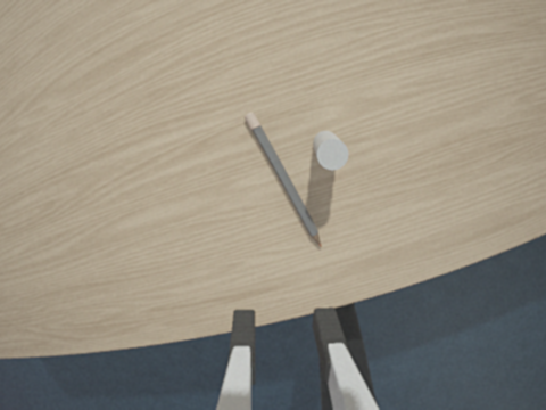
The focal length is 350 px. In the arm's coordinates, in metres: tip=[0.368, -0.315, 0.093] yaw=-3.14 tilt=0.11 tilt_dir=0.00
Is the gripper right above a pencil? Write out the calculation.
Pencil: at (282, 175)
Going straight down, the gripper lands at: (291, 189)
Offset right in the image ≈ -0.008 m
Offset up in the image ≈ 0.012 m
Image right, in the arm's axes = (cos(yaw), sin(yaw)) = (cos(-3.14), sin(-3.14)) = (-1.000, -0.002)
Image up, in the arm's axes = (-sin(yaw), cos(yaw)) = (0.002, -1.000)
Move = offset right × image right + offset up × image up = -0.008 × (-1.000, -0.002) + 0.012 × (0.002, -1.000) = (0.008, -0.012) m
Target = tip + move = (0.368, -0.315) + (0.008, -0.012) = (0.376, -0.327) m
Length of the move = √(0.008² + (-0.012)²) = 0.014 m
Lined up (within 0.02 m)? 0.014 < 0.02, so yes
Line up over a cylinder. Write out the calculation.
Cylinder: at (330, 150)
Going straight down, the gripper lands at: (291, 189)
Offset right in the image ≈ 0.028 m
Offset up in the image ≈ 0.044 m
Image right, in the arm's axes = (cos(yaw), sin(yaw)) = (cos(-3.14), sin(-3.14)) = (-1.000, -0.002)
Image up, in the arm's axes = (-sin(yaw), cos(yaw)) = (0.002, -1.000)
Move = offset right × image right + offset up × image up = 0.028 × (-1.000, -0.002) + 0.044 × (0.002, -1.000) = (-0.028, -0.044) m
Target = tip + move = (0.368, -0.315) + (-0.028, -0.044) = (0.340, -0.359) m
Length of the move = √((-0.028)² + (-0.044)²) = 0.052 m
Lined up already (within 0.02 m)? 0.052 ≥ 0.02, so no
